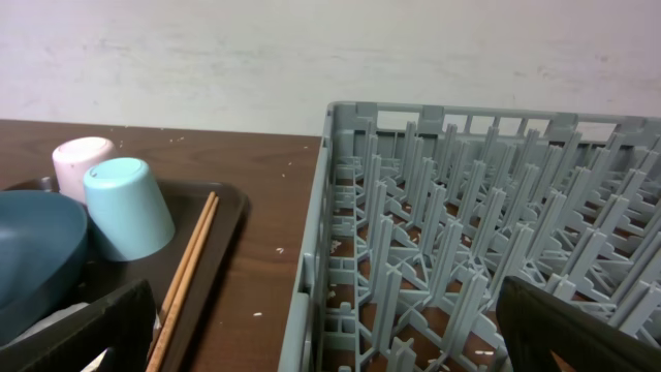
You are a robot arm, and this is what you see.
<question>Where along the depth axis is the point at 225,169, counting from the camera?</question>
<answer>Approximately 49.6 cm.</answer>
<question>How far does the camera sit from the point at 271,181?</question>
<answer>Approximately 46.9 cm.</answer>
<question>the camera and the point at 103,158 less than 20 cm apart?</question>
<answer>No.</answer>
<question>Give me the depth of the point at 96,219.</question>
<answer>Approximately 31.2 cm.</answer>
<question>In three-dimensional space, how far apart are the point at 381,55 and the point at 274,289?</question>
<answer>Approximately 40.4 cm.</answer>
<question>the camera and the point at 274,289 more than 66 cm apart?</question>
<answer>No.</answer>
